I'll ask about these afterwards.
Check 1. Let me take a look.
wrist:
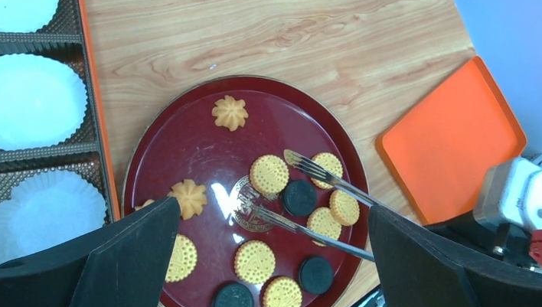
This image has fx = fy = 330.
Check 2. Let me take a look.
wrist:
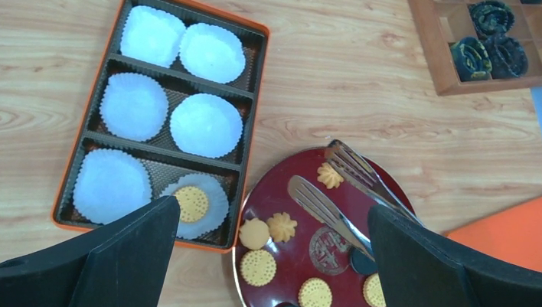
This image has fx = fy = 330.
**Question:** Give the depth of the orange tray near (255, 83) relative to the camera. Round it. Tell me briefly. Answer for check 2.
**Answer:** About 0.47m.

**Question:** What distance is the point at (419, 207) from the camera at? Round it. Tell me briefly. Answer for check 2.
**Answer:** Its depth is about 0.55m.

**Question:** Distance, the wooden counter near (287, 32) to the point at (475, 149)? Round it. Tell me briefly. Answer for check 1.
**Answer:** That's roughly 0.40m.

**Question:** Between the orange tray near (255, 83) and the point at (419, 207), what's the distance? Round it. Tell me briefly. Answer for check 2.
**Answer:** Roughly 0.34m.

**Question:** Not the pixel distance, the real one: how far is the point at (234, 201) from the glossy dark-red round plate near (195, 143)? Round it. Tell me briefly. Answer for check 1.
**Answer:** About 0.08m apart.

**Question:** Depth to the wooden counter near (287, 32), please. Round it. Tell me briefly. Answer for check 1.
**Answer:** Maybe 0.47m.

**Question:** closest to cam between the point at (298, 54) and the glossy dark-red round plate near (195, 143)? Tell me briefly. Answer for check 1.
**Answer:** The glossy dark-red round plate near (195, 143) is the nearer one.

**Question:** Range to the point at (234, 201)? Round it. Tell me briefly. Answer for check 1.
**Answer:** 0.38m.

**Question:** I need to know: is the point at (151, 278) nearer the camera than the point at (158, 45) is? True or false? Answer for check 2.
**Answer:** True.

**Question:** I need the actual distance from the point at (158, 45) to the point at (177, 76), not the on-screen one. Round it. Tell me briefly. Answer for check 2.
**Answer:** They're about 0.07m apart.

